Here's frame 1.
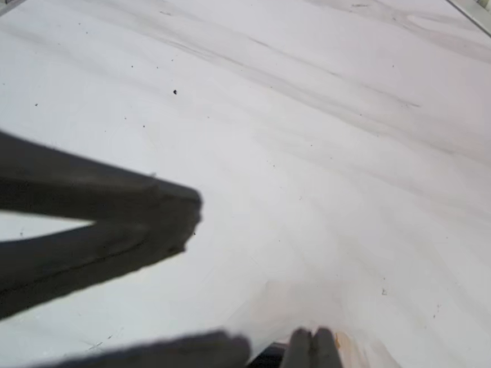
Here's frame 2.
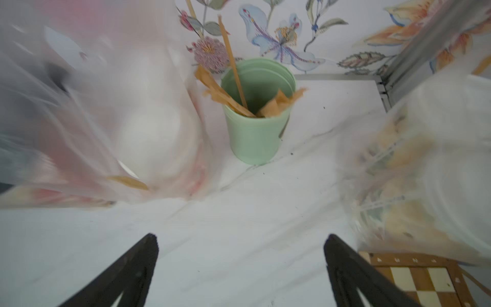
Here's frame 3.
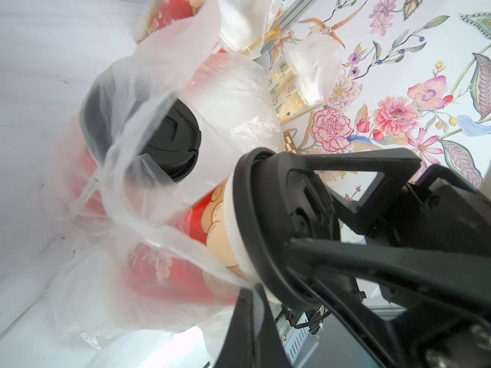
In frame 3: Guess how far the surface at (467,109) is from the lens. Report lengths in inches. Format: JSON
{"value_in": 20.4}
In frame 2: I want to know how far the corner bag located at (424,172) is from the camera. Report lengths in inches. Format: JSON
{"value_in": 7.7}
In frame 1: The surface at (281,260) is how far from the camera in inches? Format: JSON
{"value_in": 13.9}
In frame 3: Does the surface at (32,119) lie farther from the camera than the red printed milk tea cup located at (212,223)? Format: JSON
{"value": true}
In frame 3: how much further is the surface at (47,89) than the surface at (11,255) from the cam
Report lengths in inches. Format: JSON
{"value_in": 2.7}
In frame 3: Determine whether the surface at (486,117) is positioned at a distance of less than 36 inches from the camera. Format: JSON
{"value": true}
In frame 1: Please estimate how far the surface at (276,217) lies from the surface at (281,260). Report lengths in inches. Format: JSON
{"value_in": 1.5}
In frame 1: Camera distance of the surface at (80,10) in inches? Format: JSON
{"value_in": 17.9}
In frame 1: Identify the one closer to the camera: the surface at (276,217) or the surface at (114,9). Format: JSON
{"value": "surface at (276,217)"}
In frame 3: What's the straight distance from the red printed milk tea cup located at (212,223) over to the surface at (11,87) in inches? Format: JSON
{"value_in": 12.8}
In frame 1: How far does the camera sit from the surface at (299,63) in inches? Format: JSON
{"value_in": 15.8}
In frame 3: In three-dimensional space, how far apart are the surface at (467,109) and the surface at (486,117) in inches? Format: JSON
{"value_in": 1.6}
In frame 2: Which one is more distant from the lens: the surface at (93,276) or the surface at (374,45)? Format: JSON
{"value": "surface at (374,45)"}
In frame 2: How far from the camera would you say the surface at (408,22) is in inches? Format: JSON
{"value_in": 13.7}
